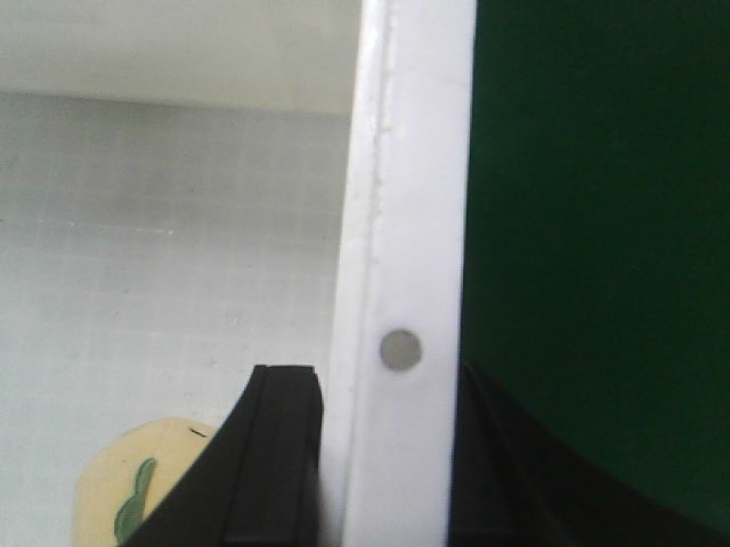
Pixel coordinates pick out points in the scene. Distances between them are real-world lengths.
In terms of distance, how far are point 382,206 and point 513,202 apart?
0.280 m

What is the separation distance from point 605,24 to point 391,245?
1.184 ft

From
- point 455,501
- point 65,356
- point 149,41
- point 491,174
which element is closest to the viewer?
point 455,501

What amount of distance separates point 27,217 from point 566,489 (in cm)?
32.4

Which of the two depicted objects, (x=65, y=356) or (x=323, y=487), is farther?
(x=65, y=356)

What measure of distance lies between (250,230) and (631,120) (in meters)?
0.246

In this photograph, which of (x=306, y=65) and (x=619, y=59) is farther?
(x=619, y=59)

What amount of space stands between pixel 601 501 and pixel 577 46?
361 mm

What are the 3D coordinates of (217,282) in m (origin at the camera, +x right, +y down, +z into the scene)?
(-0.080, 0.014, 0.304)

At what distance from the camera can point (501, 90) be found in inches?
14.39

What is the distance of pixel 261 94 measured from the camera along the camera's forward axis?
30.0 centimetres

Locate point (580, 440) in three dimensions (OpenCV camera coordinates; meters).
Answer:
(0.121, 0.105, 0.323)

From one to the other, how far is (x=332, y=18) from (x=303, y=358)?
16.6cm

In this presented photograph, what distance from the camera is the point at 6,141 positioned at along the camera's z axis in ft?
1.049

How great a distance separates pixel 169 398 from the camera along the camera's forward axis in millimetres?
293

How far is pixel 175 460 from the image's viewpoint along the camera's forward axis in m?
0.264

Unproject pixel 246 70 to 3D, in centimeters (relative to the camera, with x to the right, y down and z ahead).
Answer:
(-5.9, -9.1, 27.8)

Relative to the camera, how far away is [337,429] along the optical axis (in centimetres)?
8.6

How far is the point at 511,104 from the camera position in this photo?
36.4cm

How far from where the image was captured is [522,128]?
0.360 metres

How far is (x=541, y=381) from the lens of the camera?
0.329 metres

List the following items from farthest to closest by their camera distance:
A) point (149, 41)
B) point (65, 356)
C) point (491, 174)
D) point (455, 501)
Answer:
point (491, 174)
point (65, 356)
point (149, 41)
point (455, 501)

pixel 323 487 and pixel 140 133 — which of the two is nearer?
pixel 323 487
